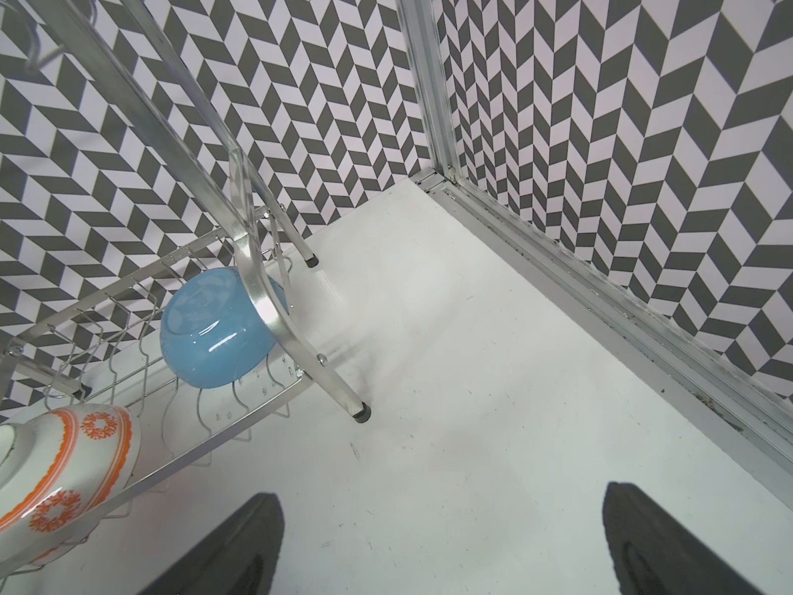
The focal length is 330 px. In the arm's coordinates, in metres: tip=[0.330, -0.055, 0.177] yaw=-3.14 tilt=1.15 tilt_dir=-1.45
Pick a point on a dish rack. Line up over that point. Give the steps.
Dish rack: pixel (250, 247)
Where the gripper would land: (484, 555)
Gap right in the image: about -0.117 m
Gap up in the image: about 0.140 m
Image right, in the arm's axes = (cos(yaw), sin(yaw)) = (cos(-3.14), sin(-3.14)) = (-1.000, -0.002)
Image up, in the arm's axes = (-sin(yaw), cos(yaw)) = (0.002, -1.000)
Move = gap right * image right + gap up * image up = -0.117 * (-1.000, -0.002) + 0.140 * (0.002, -1.000) = (0.117, -0.140) m
New position = tip + move = (0.330, -0.055) + (0.117, -0.140) = (0.447, -0.195) m
Distance to move = sqrt(0.117^2 + (-0.140)^2) = 0.182 m
Lined up to begin with (within 0.02 m)? 0.182 >= 0.02, so no
